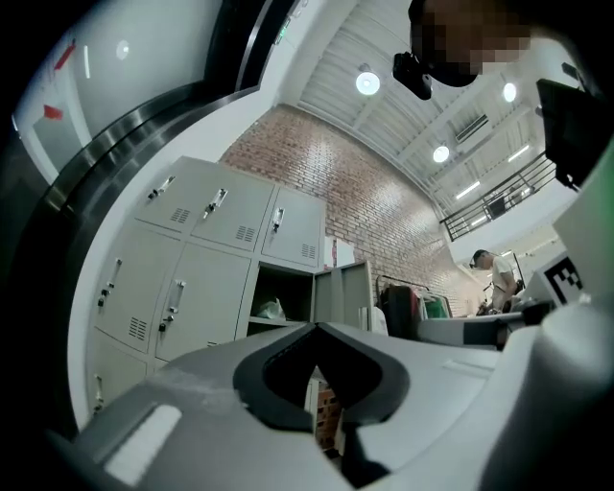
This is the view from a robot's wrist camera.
> Which one is farther, camera-wise: the spot at pixel (415, 187) or the spot at pixel (384, 252)?
spot at pixel (415, 187)
> Please report how much more distance separates the camera from the spot at pixel (371, 254) than from the spot at pixel (206, 167). In metres, please.
0.84
> What's the camera's distance to the spot at pixel (329, 158)? In metres, please.
1.87
> In this picture, how far from the camera is the spot at pixel (340, 148)? In metres, please.
2.21
> Based on this photo, what's the distance between the spot at pixel (371, 254) and the spot at pixel (329, 158)? In metres, please.
1.46
> How far does the camera sit from the spot at pixel (223, 269)? In metres, please.
0.47
> How far apart, point to point, are the spot at pixel (340, 148) and the spot at pixel (415, 187)? In metres, please.
2.67
